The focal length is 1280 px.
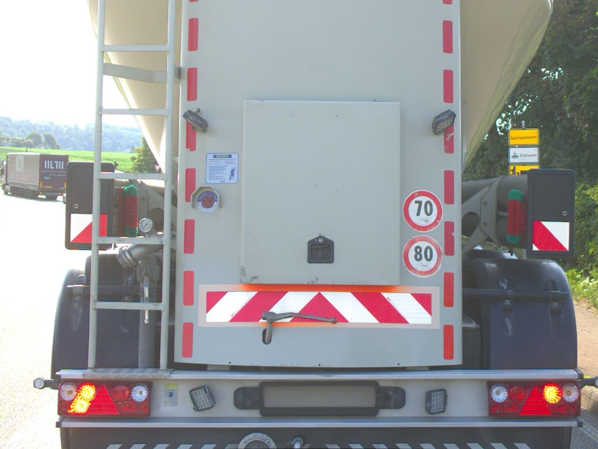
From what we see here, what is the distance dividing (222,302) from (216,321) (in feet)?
0.33

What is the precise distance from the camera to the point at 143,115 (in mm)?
6234

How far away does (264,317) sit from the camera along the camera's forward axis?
5873 millimetres

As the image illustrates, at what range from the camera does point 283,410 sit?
19.5 ft

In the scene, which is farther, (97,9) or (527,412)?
(97,9)

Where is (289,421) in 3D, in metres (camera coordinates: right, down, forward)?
(-0.04, 0.89, 5.86)

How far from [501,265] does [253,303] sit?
234 centimetres

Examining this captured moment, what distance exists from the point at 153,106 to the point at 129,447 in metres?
1.96

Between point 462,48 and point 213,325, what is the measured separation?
5.75 feet

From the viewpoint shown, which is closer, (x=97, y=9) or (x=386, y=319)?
(x=386, y=319)

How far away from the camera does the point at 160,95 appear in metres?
6.66

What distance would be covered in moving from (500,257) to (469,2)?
7.33 feet

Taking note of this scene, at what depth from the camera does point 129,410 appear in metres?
5.86

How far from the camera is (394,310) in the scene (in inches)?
231

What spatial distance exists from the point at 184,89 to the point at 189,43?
0.39 metres

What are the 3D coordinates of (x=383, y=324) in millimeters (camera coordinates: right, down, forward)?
(389, 454, 5873)

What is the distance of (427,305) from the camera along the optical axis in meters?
5.89

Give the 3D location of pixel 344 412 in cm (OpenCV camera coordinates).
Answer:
(21, 86, 589)

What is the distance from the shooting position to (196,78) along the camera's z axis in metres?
6.13

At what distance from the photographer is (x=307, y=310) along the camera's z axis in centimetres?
583
